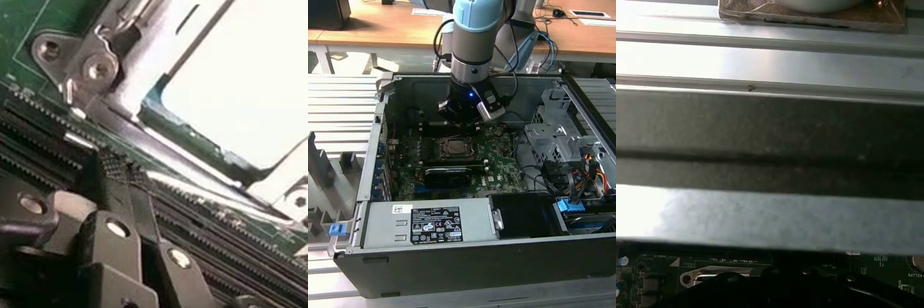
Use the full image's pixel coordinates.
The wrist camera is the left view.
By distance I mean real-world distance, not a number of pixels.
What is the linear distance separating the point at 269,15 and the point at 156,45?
0.087 feet

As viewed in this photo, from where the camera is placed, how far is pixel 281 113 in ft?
0.505

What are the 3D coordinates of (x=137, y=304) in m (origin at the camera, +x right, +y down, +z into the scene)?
(-0.003, 0.025, 0.093)

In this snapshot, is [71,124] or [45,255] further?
[71,124]

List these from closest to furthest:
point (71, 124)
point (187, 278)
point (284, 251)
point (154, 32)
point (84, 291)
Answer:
1. point (84, 291)
2. point (187, 278)
3. point (154, 32)
4. point (71, 124)
5. point (284, 251)

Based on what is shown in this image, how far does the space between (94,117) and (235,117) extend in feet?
0.122

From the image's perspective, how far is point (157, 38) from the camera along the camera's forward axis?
0.464 feet

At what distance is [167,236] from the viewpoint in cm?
17.8

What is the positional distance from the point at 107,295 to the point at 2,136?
0.263 feet

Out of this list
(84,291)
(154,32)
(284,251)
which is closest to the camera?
(84,291)

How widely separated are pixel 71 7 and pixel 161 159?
0.049 metres

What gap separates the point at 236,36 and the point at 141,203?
45 millimetres

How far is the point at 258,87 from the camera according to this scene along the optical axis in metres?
0.150

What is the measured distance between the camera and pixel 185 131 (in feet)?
0.528

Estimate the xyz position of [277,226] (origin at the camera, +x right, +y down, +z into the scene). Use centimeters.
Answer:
(3.7, 2.3, 18.1)

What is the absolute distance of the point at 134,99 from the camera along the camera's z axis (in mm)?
150

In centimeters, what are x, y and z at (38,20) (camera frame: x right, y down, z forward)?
(-2.9, -3.3, 14.6)

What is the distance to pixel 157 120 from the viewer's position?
6.26 inches

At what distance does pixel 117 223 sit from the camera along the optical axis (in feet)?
0.399

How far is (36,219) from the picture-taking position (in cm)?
10.6

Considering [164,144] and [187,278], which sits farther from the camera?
[164,144]

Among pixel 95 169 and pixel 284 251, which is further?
pixel 284 251

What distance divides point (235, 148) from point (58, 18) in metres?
0.057
